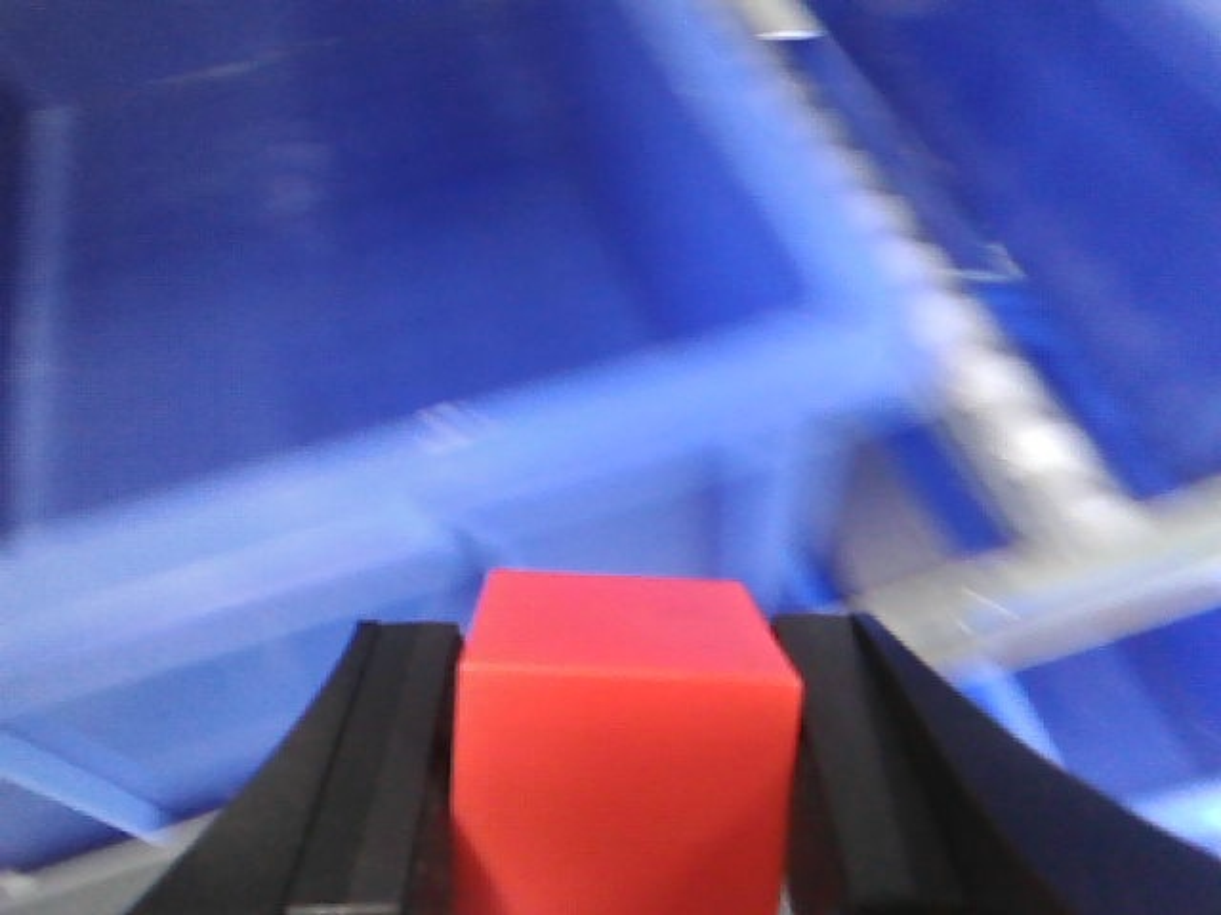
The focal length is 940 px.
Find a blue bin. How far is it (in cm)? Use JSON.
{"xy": [401, 300], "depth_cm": 47.2}
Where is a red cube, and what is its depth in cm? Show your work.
Location: (624, 725)
Edge pixels: (454, 741), (792, 754)
Apparent size = sqrt((792 - 454)**2 + (754 - 741)**2) = 338 px
Real size ~ 3.2 cm
Depth = focal length * real size / apparent size = 940 * 3.2 / 338 = 8.9 cm
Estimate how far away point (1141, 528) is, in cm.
38.7
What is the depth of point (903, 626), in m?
0.392
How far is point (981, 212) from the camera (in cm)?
50.0
